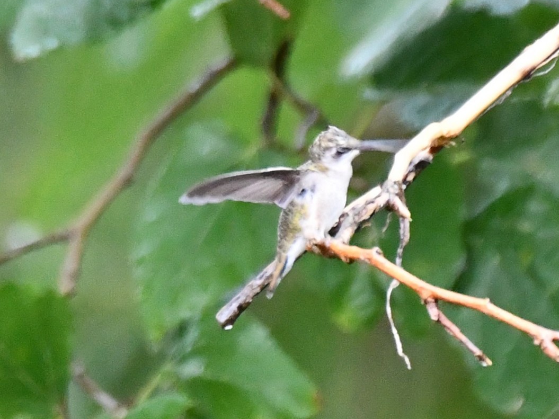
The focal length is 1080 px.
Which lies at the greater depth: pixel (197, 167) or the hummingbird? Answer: Pixel (197, 167).
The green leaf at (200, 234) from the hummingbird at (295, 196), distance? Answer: 9 centimetres.
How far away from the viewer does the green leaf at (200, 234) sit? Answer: 46 centimetres.
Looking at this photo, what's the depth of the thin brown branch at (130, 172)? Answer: 52 centimetres.
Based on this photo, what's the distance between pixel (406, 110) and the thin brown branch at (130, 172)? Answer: 14 centimetres.
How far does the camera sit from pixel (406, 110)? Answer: 50 centimetres.
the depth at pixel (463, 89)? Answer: 49 centimetres.
